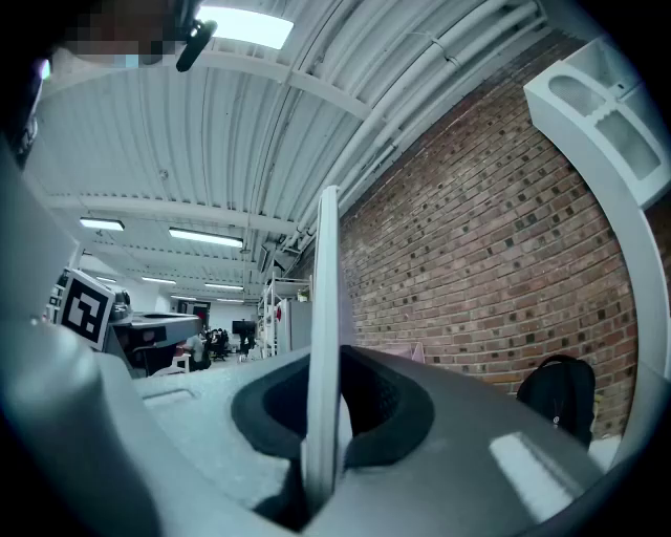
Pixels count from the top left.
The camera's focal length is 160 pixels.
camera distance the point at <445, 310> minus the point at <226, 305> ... -415.0 centimetres.
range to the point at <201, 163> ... 132.0 centimetres.
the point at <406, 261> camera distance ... 113.0 centimetres.
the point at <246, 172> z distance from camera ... 159.0 centimetres.
